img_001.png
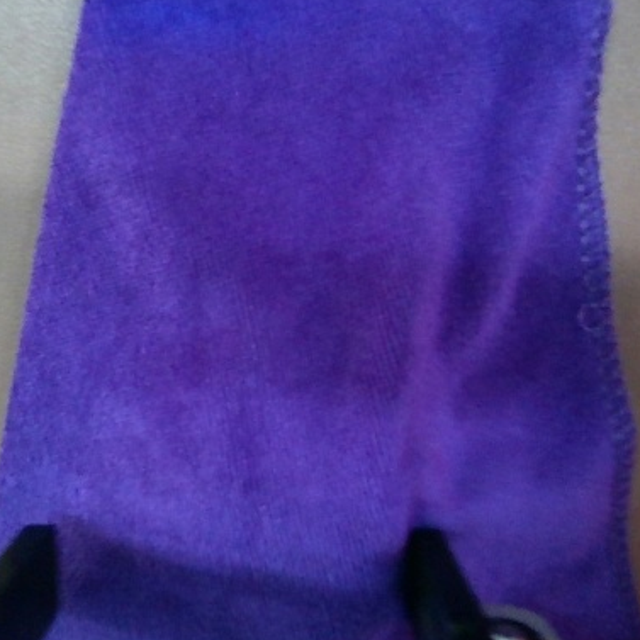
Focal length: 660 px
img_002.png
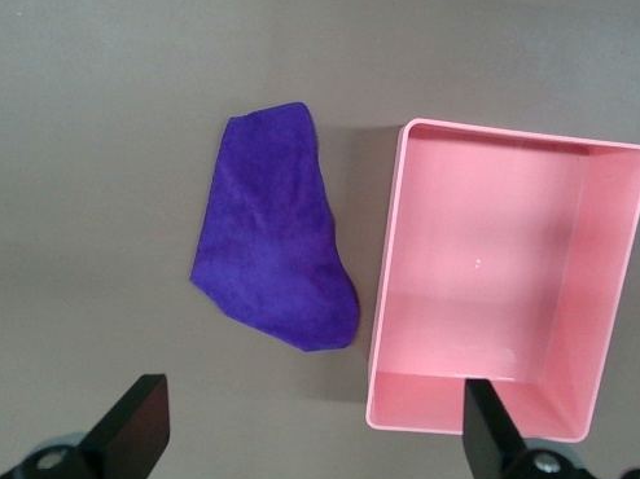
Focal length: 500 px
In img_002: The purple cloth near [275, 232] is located 41 cm from the end effector's fingertips.
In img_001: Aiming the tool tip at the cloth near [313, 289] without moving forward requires 2 cm to the right and 7 cm up.
